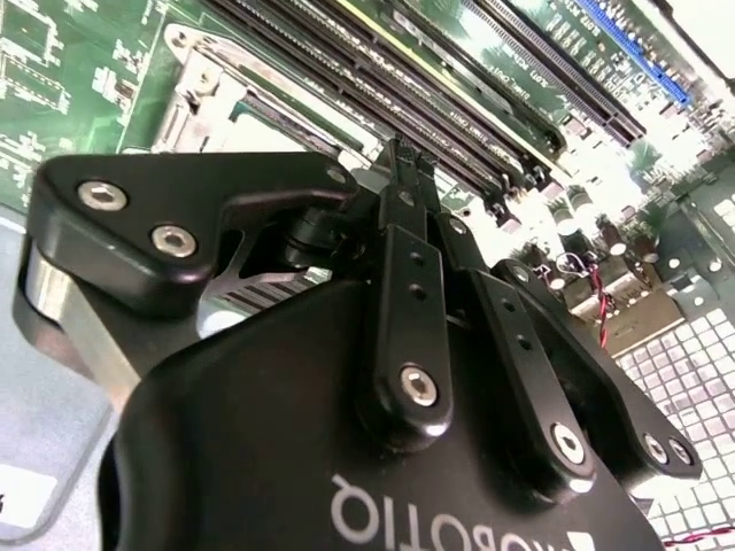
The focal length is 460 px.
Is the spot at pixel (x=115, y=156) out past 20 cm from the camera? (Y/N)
N
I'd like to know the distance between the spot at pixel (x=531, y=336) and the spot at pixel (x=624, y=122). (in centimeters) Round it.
approx. 10 cm
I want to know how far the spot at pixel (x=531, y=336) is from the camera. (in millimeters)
approx. 96 mm
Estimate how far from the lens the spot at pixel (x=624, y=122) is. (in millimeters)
approx. 153 mm
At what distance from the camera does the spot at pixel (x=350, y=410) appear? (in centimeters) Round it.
approx. 7 cm
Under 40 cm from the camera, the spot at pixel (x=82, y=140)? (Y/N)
Y
